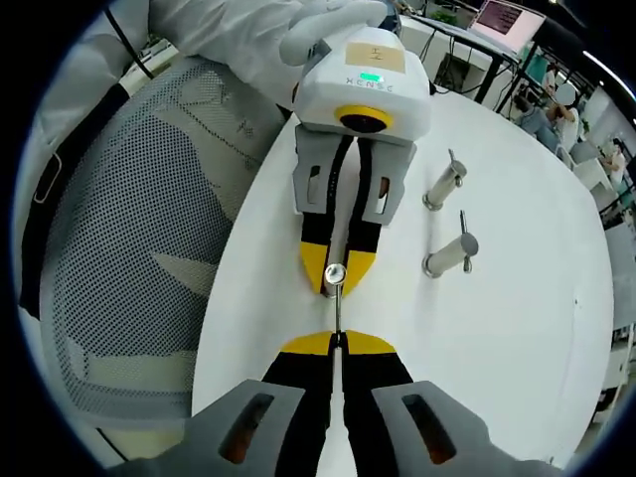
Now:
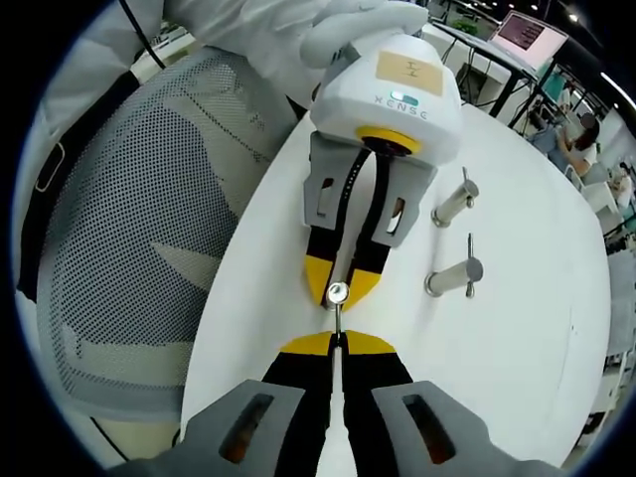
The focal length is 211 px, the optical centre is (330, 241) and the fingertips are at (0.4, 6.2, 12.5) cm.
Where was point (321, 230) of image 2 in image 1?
[313, 215]
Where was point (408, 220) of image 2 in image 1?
[395, 197]
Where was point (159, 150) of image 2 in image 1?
[153, 157]
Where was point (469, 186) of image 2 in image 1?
[456, 166]
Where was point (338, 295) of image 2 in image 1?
[336, 276]
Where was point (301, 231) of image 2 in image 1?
[294, 224]
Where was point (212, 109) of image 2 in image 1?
[201, 118]
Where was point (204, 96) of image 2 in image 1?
[192, 105]
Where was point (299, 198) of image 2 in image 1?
[290, 192]
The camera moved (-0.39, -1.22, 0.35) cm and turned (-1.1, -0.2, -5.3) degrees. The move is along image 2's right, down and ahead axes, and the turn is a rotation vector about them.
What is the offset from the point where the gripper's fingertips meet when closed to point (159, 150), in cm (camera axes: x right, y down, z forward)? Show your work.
In image 1: (153, 157)
Lens distortion: too large to triangulate
Depth by eye: about 13.9 cm
Right of the camera: about -16.5 cm
Down from the camera: about -8.8 cm
From the fingertips = (right, down, depth) - fingertips = (-16.5, -8.8, 13.9) - (0.4, 6.2, 12.5) = (-16.9, -15.0, 1.4) cm
Between the fingers? no
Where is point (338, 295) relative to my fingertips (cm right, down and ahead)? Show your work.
In image 1: (336, 276)
Lens distortion: small
Without the rotation = (336, 276) rotated by (1.1, 0.2, 5.3) degrees = (334, 272)
Parallax in y = 272 - 295 = -23 px
Pixels from centre = 272 - 241 = 31 px
Depth = (focal length * move down - pixels from centre * move ahead) / parallax = (211 * (-1.22) - 31 * 0.35) / (-23) = (-257.42 - 10.85) / (-23) = -268.27 / (-23) = 11.7 cm
Right of the camera = (x - centre x) * depth / focal length = (338 - 330) * 11.7 / 211 = 0.4 cm
Down from the camera = (y - centre y) * depth / focal length = (295 - 241) * 11.7 / 211 = 3.0 cm
From the fingertips = (right, down, depth) - fingertips = (0.4, 3.0, 11.7) - (0.4, 6.2, 12.5) = (0.0, -3.2, -0.8) cm
Between the fingers? no
